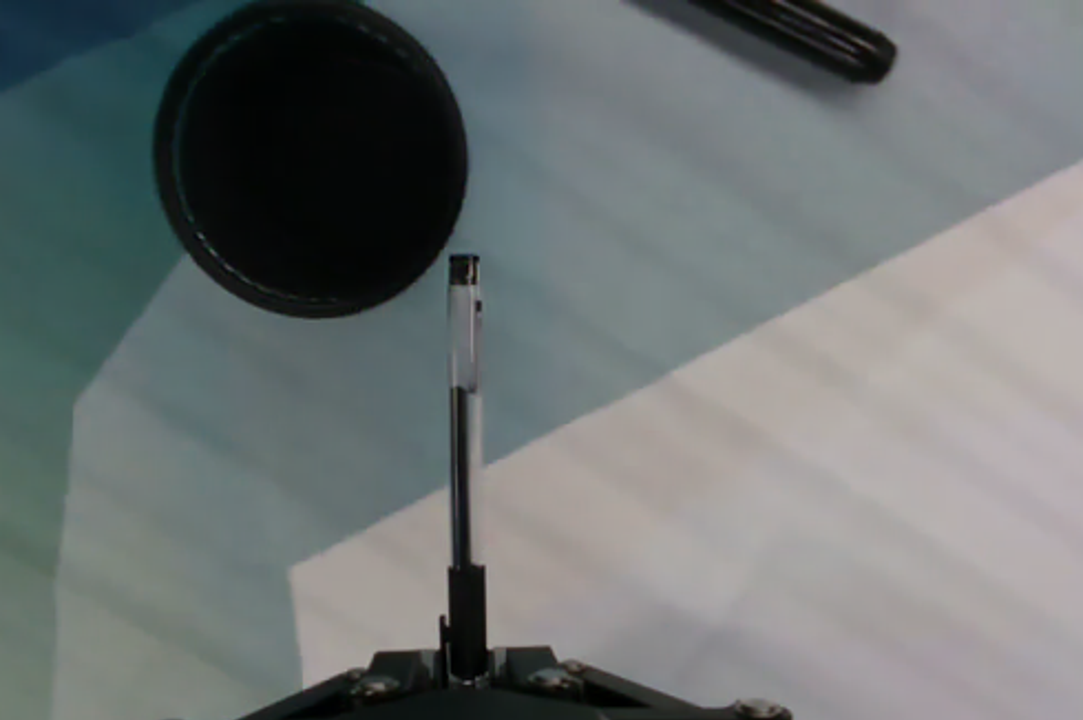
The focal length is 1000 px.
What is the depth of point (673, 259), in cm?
39.2
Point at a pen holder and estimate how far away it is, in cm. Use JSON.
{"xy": [308, 135], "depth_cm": 37.8}
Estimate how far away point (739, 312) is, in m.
0.397
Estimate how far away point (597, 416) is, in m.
0.406
